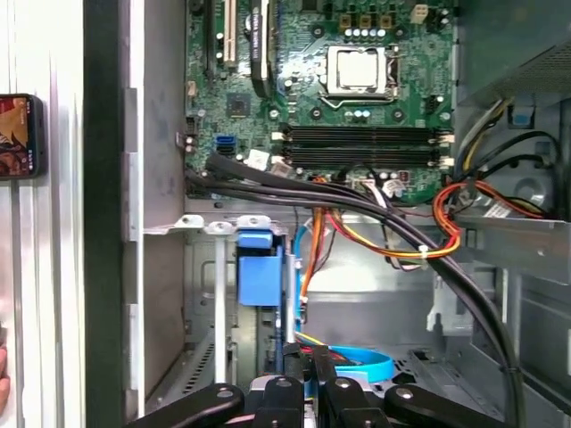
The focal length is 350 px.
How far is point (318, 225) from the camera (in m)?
0.269
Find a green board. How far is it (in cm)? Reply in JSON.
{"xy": [425, 48], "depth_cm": 32.1}
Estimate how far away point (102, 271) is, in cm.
17.0
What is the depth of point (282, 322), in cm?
19.7
